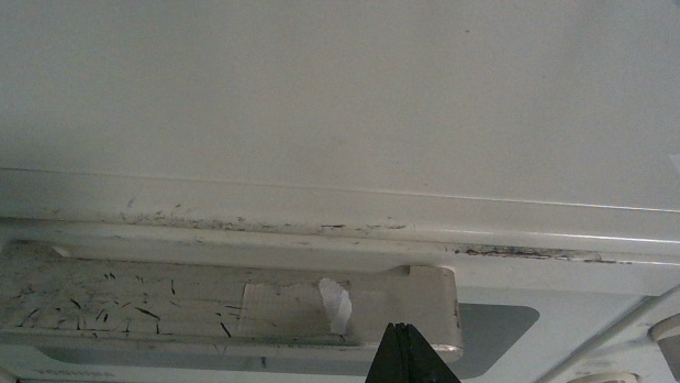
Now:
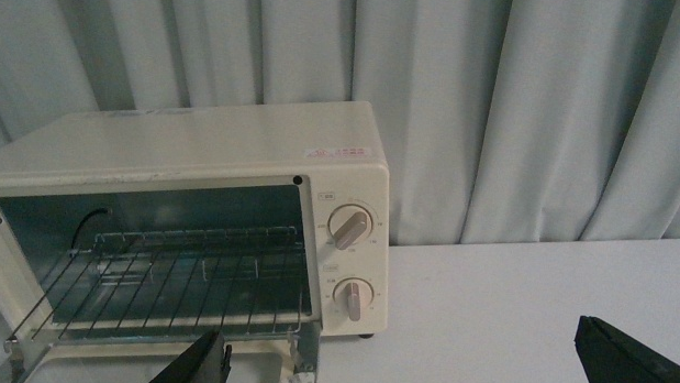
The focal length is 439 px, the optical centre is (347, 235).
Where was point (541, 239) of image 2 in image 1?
out of view
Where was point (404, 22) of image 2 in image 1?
out of view
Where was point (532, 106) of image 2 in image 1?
out of view
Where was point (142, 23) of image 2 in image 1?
out of view
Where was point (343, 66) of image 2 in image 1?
out of view
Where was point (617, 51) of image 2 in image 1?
out of view
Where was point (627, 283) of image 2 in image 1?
out of view
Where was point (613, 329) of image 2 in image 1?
on the gripper
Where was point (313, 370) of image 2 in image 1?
out of view
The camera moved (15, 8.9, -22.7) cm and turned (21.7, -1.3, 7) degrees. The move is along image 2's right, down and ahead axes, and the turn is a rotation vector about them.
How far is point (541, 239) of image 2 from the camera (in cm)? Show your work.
Same point in image 1: out of view, so can't triangulate
Depth: about 59.6 cm
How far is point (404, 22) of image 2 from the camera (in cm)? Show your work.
Same point in image 1: out of view, so can't triangulate
Depth: about 43.7 cm
